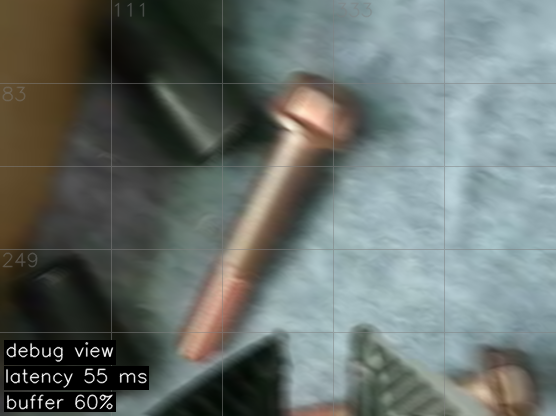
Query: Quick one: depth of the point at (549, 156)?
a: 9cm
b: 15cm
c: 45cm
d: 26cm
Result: b: 15cm
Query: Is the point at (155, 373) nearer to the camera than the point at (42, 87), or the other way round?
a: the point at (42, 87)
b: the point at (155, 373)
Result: a: the point at (42, 87)
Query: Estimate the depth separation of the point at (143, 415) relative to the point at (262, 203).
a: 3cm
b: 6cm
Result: a: 3cm
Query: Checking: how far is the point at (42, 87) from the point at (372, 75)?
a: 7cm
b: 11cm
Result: a: 7cm
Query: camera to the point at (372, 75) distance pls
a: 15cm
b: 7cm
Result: a: 15cm
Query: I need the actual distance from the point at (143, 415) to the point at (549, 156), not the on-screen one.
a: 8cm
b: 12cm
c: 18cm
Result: b: 12cm
